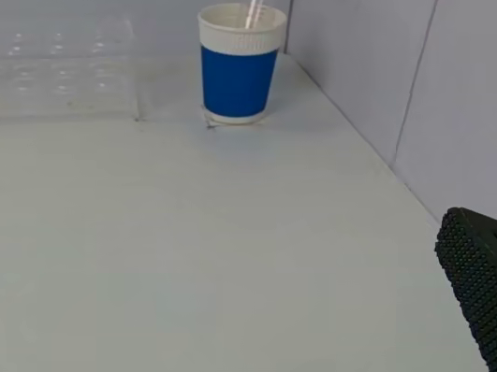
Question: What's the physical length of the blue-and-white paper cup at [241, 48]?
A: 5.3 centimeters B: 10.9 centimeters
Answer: B

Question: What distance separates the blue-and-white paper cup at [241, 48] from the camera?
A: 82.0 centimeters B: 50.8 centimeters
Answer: B

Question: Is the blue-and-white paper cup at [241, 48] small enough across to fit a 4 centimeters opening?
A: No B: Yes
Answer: A

